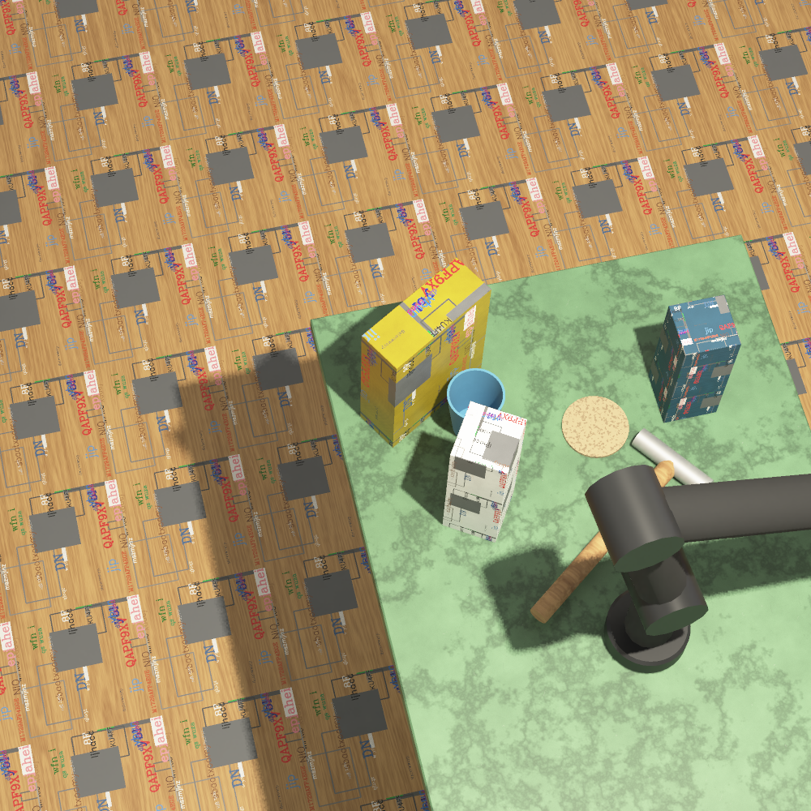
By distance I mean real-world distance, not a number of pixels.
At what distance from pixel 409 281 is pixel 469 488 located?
4.045 feet

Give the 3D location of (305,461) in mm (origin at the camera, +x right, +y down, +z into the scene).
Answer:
(-169, 95, 3507)

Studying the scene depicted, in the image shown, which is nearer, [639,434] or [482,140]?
[639,434]

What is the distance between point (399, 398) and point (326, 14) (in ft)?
5.14

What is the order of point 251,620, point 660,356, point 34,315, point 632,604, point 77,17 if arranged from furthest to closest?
point 77,17 → point 34,315 → point 251,620 → point 660,356 → point 632,604

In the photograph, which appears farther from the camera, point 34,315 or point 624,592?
point 34,315

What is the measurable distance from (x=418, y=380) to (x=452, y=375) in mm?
91

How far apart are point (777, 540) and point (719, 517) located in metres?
0.46

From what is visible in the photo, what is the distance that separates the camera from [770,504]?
2.19m

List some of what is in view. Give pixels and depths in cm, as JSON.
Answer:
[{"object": "cup", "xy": [474, 391], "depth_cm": 263.6}, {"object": "box", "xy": [422, 350], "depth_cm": 246.7}]

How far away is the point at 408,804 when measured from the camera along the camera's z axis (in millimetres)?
3257

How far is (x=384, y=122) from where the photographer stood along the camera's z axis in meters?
3.81

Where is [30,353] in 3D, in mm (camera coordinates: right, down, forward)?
(-645, -90, 3583)

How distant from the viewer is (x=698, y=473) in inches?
102.86

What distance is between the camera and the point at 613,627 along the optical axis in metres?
2.51

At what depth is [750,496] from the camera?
2.19 metres

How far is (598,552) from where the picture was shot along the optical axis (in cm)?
256.5

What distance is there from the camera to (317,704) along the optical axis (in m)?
3.32
